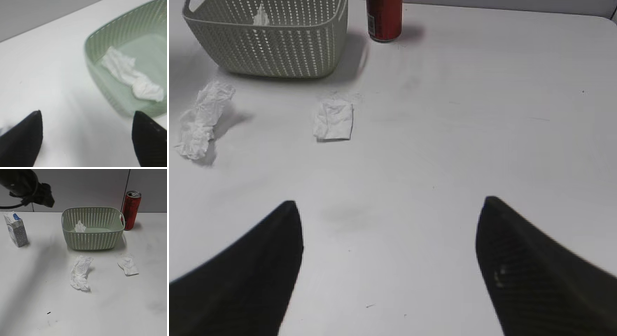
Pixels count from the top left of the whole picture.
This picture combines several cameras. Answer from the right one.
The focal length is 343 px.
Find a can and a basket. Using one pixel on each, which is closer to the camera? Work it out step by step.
Can: pixel (384, 19), depth ≈ 53.9 cm
Basket: pixel (268, 49), depth ≈ 44.7 cm
Compare the depths: 44.7 < 53.9
Answer: basket
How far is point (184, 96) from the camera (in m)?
0.478
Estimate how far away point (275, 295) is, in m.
0.096
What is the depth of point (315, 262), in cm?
32.5
